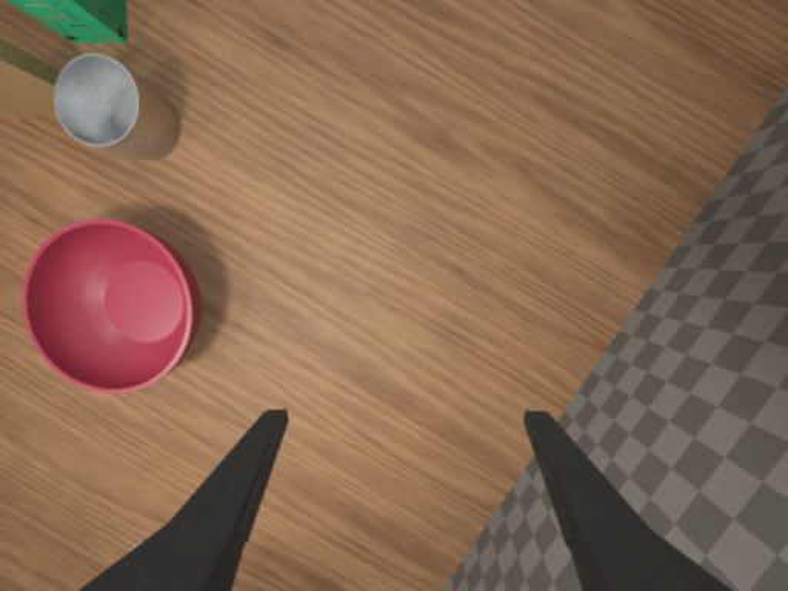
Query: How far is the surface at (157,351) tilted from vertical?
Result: 57°
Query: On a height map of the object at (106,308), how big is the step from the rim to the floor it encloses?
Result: 4.0 centimeters
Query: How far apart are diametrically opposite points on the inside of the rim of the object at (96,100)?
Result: 5.9 centimeters
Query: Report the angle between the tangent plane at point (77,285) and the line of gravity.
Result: 49°
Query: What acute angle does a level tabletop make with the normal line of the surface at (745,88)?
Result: 90°
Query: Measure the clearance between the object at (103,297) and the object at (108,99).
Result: 5.0 centimeters
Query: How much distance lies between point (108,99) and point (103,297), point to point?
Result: 16.1 centimeters
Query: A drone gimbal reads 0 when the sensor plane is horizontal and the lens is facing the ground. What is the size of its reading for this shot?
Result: 6°
